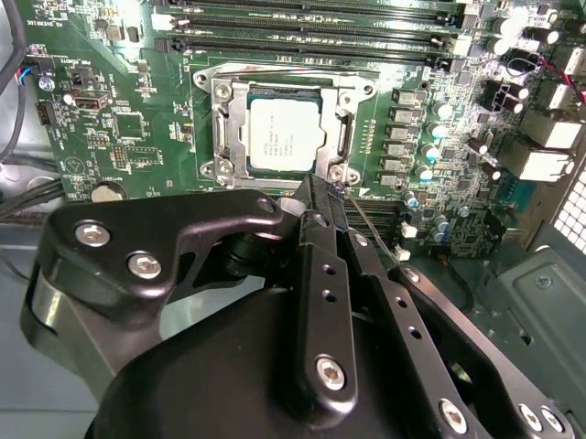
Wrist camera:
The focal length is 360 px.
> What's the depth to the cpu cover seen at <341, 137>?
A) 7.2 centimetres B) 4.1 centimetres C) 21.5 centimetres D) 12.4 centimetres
C
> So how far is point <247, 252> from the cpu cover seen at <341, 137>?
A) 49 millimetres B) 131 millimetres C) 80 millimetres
B
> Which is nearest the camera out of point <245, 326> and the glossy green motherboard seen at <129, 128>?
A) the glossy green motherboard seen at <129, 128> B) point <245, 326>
B
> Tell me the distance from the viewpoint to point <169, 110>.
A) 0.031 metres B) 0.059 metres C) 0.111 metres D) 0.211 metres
D
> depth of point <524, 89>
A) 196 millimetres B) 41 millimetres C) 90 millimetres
A
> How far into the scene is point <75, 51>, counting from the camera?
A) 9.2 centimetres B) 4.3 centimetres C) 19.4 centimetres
C
